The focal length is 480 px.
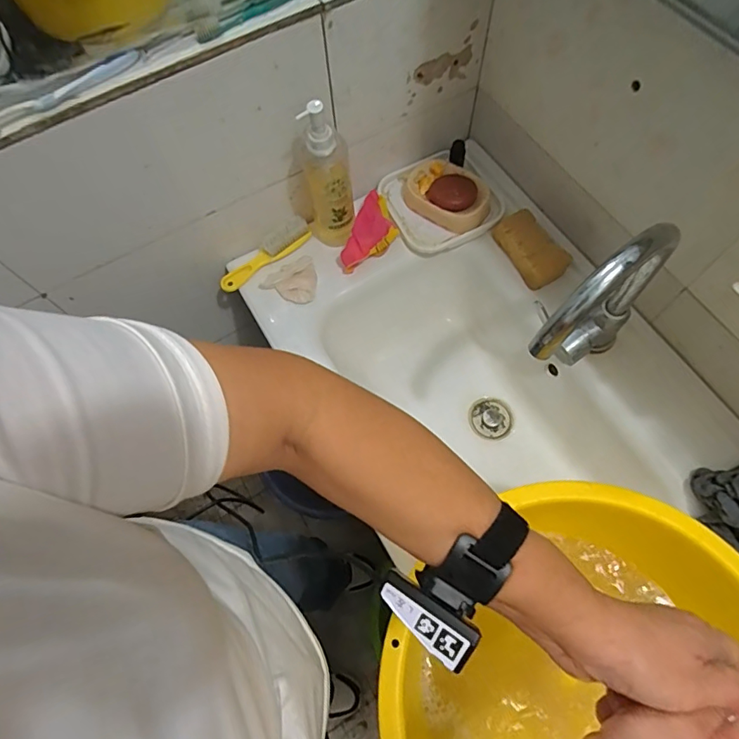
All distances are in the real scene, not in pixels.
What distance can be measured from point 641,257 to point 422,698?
0.487 m

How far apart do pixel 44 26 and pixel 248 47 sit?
2.363 ft

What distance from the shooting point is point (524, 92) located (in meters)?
0.672

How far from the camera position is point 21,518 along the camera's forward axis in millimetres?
163

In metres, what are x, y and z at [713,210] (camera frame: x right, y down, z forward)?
(0.368, -0.171, 0.516)

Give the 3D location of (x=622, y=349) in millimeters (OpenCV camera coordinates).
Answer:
(350, -28, 665)

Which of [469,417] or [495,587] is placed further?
[469,417]

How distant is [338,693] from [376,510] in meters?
1.155

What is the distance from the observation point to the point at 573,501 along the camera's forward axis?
0.484 meters

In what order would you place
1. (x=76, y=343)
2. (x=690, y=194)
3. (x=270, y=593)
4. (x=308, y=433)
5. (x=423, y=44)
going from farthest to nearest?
(x=423, y=44)
(x=690, y=194)
(x=270, y=593)
(x=308, y=433)
(x=76, y=343)

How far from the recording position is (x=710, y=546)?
45.5 cm

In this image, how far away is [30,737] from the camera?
14.9 cm

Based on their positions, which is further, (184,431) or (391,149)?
(391,149)

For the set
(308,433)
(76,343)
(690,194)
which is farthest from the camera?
(690,194)

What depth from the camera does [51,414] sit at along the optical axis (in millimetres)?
180

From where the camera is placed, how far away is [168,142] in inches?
21.81

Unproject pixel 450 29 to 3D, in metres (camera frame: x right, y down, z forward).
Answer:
(0.109, -0.455, 0.645)

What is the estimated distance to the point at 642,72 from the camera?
514 mm

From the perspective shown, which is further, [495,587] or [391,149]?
[391,149]

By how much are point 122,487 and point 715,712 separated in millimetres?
349

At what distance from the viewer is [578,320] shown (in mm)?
407

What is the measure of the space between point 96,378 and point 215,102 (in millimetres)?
466

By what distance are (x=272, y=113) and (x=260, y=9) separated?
10.4 cm
